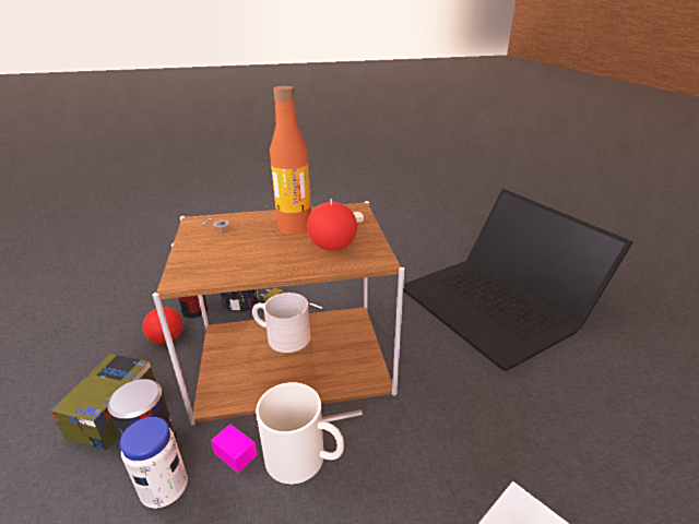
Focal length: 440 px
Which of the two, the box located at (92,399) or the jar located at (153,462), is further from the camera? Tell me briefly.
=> That would be the box.
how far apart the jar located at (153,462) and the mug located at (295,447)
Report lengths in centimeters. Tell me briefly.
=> About 18.2 centimetres apart.
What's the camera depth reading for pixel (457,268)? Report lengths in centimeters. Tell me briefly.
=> Close to 113.3 centimetres.
